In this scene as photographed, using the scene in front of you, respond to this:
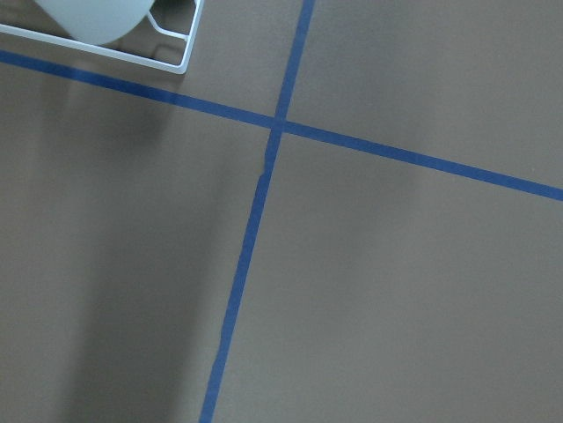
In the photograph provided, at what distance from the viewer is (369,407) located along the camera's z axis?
33.6cm

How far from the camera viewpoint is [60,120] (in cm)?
33.2

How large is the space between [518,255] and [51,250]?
389 millimetres

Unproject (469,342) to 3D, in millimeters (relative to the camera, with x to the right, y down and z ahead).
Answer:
(157, 111, 343)

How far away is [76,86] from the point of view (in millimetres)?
334

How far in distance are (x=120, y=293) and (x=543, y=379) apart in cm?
36.2

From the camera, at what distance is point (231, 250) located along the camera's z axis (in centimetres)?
33.6

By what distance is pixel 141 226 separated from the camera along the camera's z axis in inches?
13.10

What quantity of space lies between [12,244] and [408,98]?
34.9cm

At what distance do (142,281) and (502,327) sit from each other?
30.4 cm

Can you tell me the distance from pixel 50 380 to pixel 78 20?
0.269 metres

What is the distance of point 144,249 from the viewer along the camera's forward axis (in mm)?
332

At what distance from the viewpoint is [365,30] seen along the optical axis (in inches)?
13.79

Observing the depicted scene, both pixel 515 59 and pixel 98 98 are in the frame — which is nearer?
pixel 98 98

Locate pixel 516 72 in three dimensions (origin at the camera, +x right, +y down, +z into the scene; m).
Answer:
(0.206, -0.121, 0.356)

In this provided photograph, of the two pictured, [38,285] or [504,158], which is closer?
[38,285]

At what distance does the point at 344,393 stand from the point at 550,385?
0.583 ft

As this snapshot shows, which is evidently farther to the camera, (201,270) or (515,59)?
(515,59)

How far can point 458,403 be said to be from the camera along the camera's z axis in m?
0.340

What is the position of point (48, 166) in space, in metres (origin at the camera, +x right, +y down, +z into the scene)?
(-0.190, -0.035, 0.330)

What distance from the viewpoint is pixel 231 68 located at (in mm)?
342
